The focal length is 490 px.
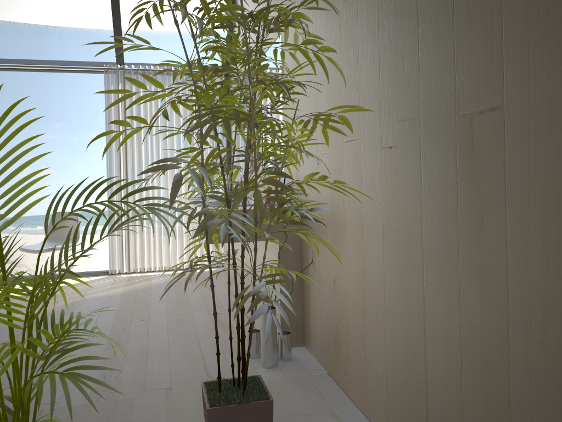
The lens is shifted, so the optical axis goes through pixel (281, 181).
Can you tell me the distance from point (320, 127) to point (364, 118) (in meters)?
0.51

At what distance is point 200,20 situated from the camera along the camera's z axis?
1211mm

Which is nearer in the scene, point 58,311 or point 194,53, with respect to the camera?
point 58,311

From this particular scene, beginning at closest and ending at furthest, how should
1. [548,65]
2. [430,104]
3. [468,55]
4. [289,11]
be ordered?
[548,65] < [468,55] < [289,11] < [430,104]

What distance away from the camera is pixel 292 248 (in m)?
2.69

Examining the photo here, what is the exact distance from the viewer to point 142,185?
4.86 metres

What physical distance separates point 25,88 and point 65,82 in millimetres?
1077

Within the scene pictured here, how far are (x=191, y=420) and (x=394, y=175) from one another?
1.23m

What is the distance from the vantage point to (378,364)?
178 centimetres

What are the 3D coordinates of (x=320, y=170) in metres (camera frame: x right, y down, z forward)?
(0.19, -0.05, 2.36)

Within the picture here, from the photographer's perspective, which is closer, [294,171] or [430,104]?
[430,104]

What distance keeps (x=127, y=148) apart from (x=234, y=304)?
3.80 metres

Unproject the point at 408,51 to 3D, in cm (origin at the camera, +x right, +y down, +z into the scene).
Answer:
(40, -41, 152)

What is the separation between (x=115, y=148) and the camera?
4.86 meters

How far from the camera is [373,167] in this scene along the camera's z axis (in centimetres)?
178

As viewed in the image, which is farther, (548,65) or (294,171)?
(294,171)

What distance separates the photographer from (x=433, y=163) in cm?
139

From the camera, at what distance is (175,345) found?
9.07 ft

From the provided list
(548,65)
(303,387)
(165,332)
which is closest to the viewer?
(548,65)

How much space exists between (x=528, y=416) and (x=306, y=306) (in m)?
1.65

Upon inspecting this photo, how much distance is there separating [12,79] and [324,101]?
46.1 feet

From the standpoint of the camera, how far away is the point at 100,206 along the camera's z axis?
574 inches

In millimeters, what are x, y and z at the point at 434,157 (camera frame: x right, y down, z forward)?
(438, -68, 1387)
